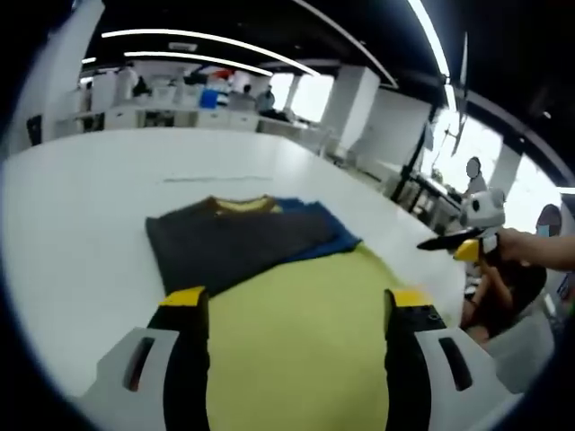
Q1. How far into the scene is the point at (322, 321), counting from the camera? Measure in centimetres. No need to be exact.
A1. 19 centimeters

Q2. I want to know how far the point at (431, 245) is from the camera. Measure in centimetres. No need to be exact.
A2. 30 centimeters

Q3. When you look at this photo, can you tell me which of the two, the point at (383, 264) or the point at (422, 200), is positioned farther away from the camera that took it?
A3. the point at (422, 200)

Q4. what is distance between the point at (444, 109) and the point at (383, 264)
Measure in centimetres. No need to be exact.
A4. 489 centimeters

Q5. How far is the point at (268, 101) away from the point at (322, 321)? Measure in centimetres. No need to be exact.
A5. 472 centimeters

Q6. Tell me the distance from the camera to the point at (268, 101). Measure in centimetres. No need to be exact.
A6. 399 centimeters

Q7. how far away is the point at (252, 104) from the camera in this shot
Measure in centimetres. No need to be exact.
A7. 367 centimeters

